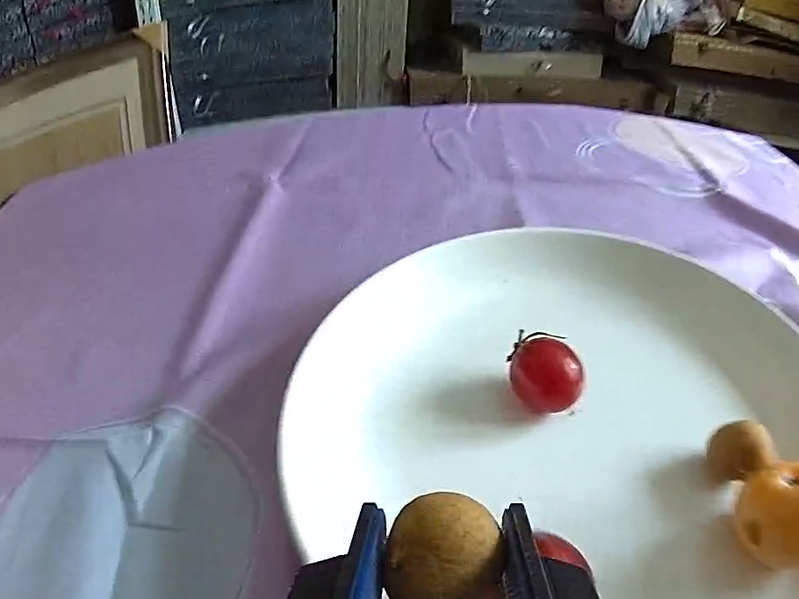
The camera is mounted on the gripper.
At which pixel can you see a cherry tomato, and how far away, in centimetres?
(545, 374), 22.2 cm

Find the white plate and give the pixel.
(745, 304)

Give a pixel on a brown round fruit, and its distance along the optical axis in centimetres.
(442, 559), 10.2 cm

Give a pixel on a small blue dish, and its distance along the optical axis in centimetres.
This image doesn't seem to have a small blue dish in it.

